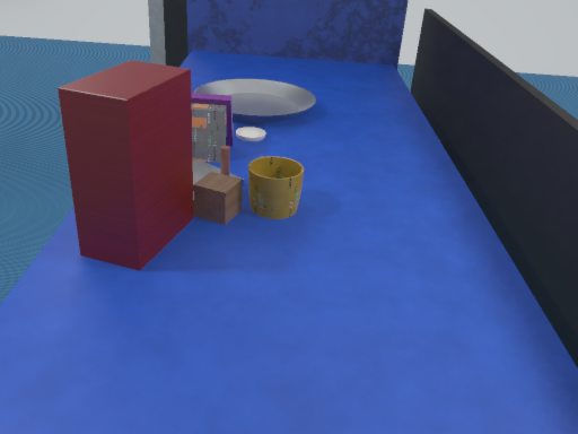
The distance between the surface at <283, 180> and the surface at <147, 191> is 19.8 centimetres.
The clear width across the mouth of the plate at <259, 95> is 25.7 centimetres.
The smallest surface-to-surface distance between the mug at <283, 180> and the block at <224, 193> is 0.9 centimetres.
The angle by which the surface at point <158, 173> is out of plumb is 0°.
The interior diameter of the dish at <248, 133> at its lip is 5.3 centimetres.
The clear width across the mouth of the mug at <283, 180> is 7.2 centimetres.
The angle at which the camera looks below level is 29°.
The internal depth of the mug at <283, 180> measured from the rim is 6.3 centimetres.
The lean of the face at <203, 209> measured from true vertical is 0°.
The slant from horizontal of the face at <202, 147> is 90°.
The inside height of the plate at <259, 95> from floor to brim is 2.3 centimetres.
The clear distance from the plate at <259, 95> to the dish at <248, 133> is 2.4 centimetres.
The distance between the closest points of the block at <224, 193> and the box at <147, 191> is 0.6 centimetres.
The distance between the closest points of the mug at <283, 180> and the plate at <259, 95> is 25.1 centimetres.
